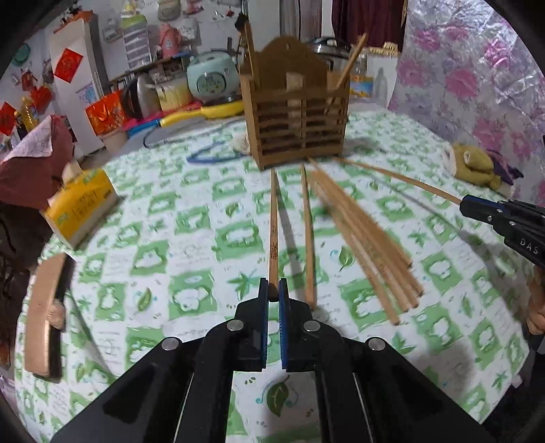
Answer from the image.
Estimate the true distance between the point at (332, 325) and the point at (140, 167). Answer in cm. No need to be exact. It comes to 42 cm.
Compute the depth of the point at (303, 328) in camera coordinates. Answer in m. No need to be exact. The depth is 0.07 m.
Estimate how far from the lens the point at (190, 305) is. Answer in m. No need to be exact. It's 0.15 m away.
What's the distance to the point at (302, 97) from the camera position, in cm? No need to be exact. Roughly 23 cm from the viewpoint.
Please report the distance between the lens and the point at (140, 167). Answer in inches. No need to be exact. It's 14 in away.
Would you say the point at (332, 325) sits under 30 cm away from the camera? yes
